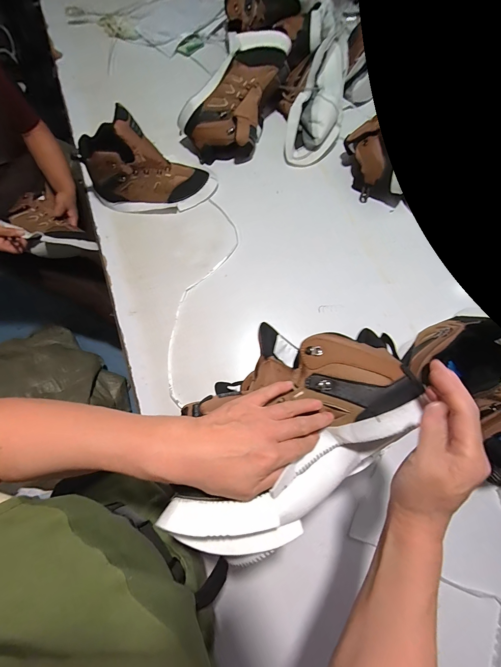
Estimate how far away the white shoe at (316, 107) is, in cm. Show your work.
Edges: (326, 38), (311, 165)
Physical size parallel to the image plane ≈ 31.0 cm
Size in the image = sqrt((326 - 311)^2 + (165 - 38)^2) = 128 px
Focal length ≈ 280 px
Depth = focal length * physical size / size in the image = 280 * 31.0 / 128 = 67.8 cm
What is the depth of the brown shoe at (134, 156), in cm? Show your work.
Edges: (83, 135), (182, 211)
Physical size parallel to the image plane ≈ 27.4 cm
Size in the image = sqrt((182 - 83)^2 + (211 - 135)^2) = 125 px
Depth = focal length * physical size / size in the image = 280 * 27.4 / 125 = 61.4 cm
